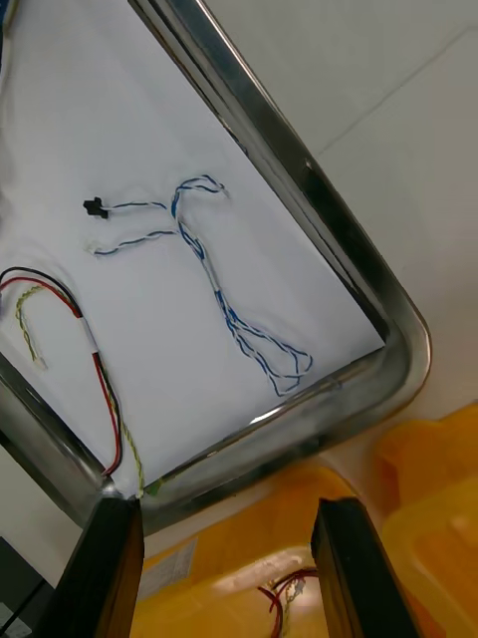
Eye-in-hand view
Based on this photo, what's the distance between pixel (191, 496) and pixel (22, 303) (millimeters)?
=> ~164 millimeters
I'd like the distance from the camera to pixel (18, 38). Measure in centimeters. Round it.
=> ~20 centimeters
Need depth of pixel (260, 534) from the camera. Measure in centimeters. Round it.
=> ~22 centimeters
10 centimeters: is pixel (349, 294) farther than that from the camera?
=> yep
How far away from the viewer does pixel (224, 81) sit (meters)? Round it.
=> ~0.16 meters
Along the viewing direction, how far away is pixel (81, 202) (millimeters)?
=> ~223 millimeters
